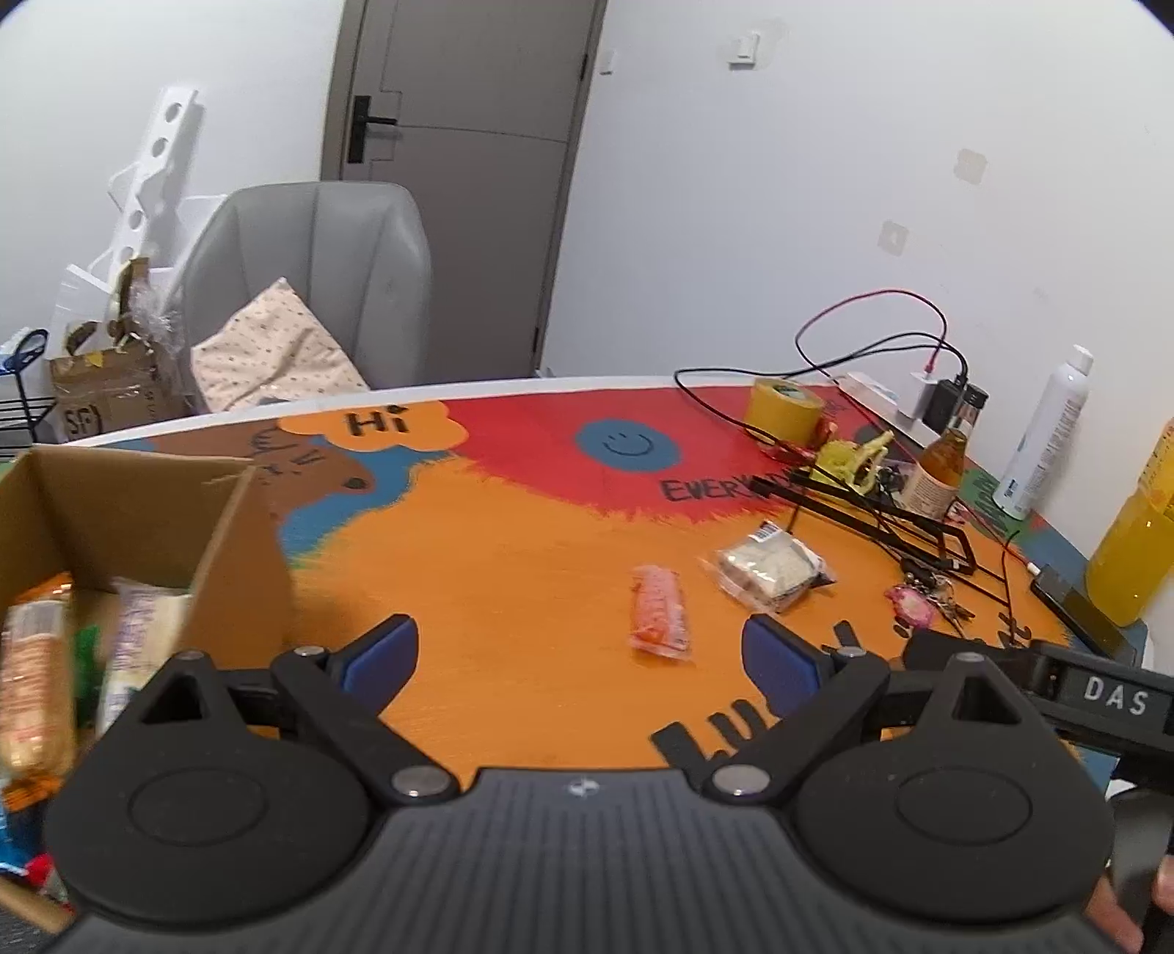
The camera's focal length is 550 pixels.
1. the orange packet, width
30 mm.
2. Q: distance between the desk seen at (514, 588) and the orange packet seen at (659, 606)?
88 mm.
